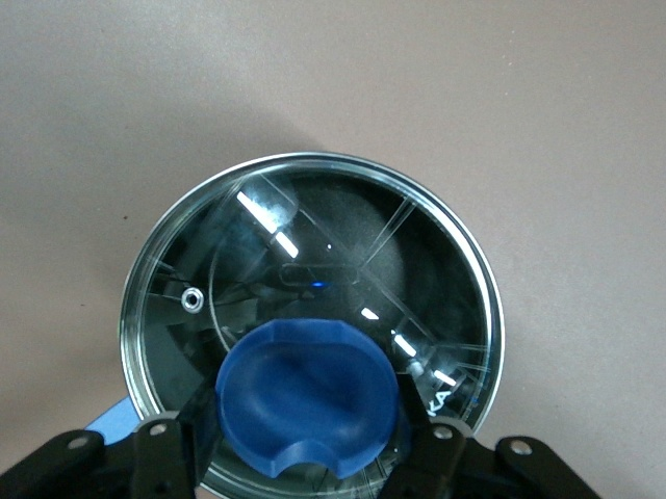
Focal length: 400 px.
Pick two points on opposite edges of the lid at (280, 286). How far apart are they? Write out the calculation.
Real size ≈ 16.9 cm
Opposite edges: (127, 281), (497, 294)
Size in pixels = √((497 − 127)² + (294 − 281)²) = 370 px
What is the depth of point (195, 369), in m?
0.199
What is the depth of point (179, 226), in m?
0.182
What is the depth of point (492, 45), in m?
0.239
